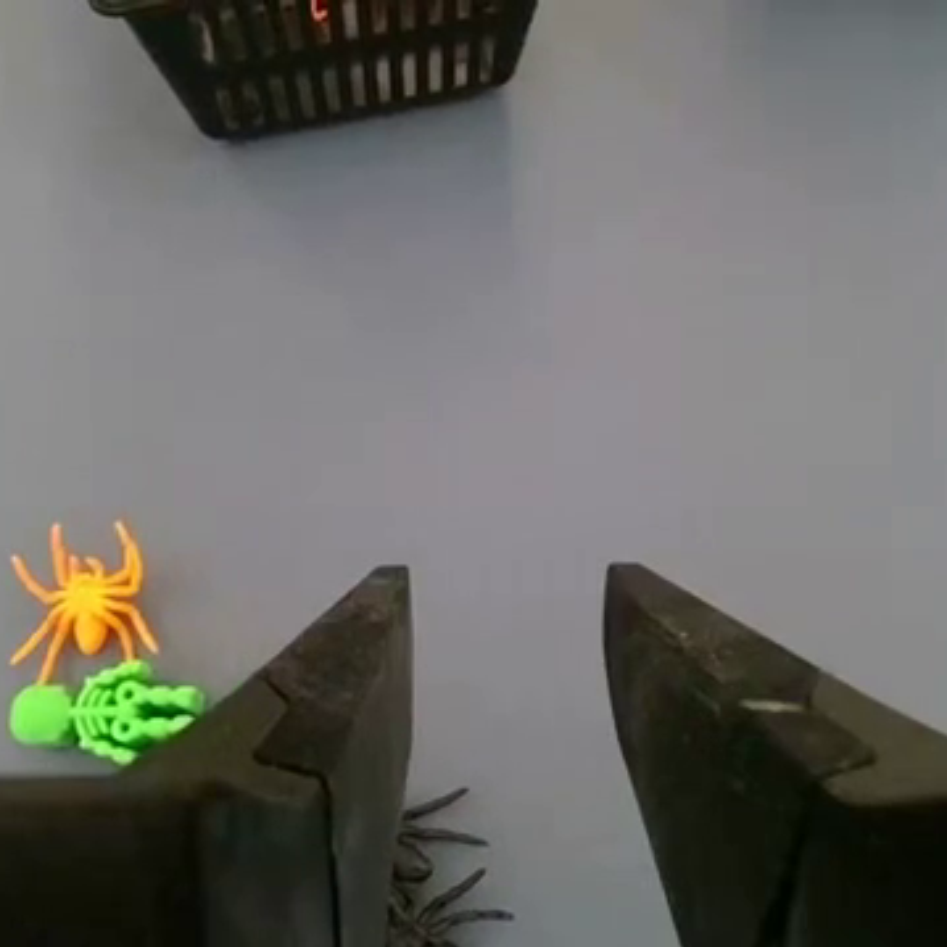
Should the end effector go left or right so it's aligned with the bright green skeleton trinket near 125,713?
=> With respect to the fingers, the bright green skeleton trinket near 125,713 is located on the left.
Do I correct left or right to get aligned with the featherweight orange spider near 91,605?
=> Relative to my fingers, the featherweight orange spider near 91,605 is on my left.
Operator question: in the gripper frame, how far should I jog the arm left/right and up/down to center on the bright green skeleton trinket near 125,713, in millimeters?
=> To center the bright green skeleton trinket near 125,713 on the tool axis, the gripper moves 66 mm left and 43 mm down.
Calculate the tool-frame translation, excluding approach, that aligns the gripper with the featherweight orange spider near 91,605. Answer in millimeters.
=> The alignment correction needed for the featherweight orange spider near 91,605 in the gripper's own frame is 77 mm left and 30 mm down.
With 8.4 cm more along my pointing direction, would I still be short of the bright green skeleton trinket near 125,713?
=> No
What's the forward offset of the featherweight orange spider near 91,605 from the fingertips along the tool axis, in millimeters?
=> In the pointing direction, the distance still to close between the jaws and the featherweight orange spider near 91,605 is 56 mm.
